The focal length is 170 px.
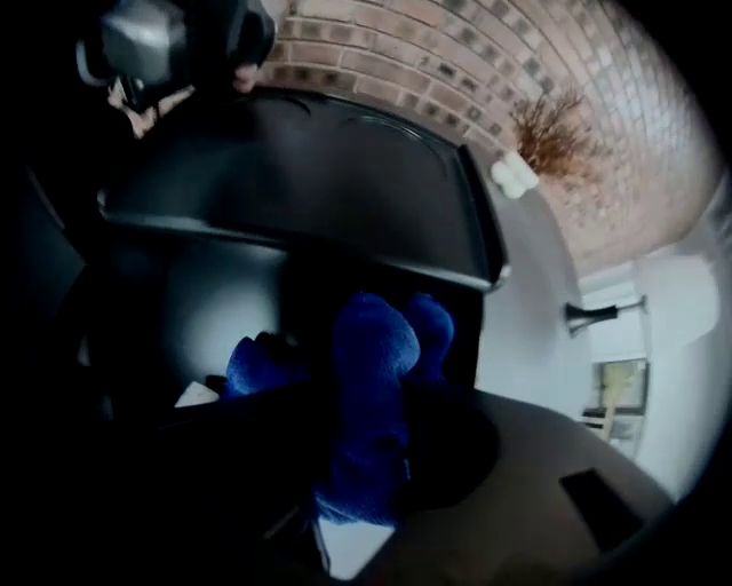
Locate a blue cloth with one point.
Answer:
(378, 333)

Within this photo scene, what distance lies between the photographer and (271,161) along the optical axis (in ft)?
0.21

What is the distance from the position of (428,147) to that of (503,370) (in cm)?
25.4

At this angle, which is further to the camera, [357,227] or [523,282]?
[523,282]

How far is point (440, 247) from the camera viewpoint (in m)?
0.08

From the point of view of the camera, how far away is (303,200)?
0.07 meters

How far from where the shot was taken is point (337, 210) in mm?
70

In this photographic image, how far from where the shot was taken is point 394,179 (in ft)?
0.28

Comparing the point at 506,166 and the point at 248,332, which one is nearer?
the point at 248,332

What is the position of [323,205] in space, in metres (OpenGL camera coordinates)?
(-0.019, 0.037, -0.068)

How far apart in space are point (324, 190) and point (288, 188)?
0.62 inches

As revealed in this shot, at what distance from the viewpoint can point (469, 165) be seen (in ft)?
0.37

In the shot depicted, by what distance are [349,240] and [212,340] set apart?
0.414 feet

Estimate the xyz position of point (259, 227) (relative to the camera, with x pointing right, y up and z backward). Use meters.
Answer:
(-0.041, 0.024, -0.058)

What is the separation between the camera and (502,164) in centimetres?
26.1

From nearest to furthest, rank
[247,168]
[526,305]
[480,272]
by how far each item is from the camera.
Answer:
[247,168], [480,272], [526,305]

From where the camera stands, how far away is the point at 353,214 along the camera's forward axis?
0.237 feet

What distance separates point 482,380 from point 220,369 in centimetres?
24.5
